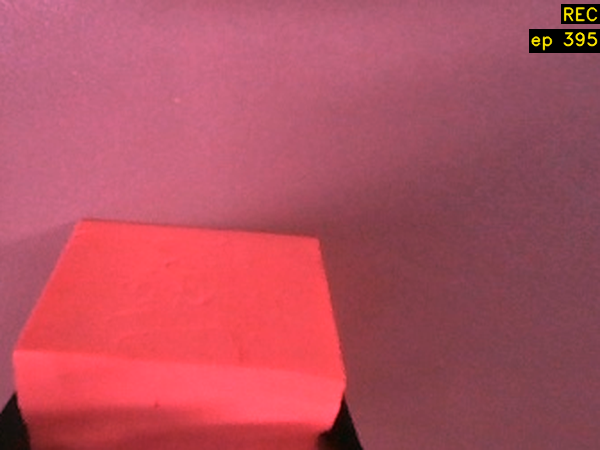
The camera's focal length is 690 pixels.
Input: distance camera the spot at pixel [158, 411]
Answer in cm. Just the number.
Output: 13
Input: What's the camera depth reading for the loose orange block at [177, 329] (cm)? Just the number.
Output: 14
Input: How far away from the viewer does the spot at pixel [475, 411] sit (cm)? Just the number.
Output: 21
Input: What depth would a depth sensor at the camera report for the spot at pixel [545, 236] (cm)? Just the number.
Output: 19
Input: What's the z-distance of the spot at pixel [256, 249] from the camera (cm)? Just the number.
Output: 17
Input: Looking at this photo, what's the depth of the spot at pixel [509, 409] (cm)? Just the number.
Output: 21
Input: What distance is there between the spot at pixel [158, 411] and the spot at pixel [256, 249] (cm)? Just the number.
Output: 5
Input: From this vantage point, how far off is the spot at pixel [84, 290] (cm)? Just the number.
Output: 15
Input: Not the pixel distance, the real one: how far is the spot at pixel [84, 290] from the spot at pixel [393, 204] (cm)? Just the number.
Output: 8
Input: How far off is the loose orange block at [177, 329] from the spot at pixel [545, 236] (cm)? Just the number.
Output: 10
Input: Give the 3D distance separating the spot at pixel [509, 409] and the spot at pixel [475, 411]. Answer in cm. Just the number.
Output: 1
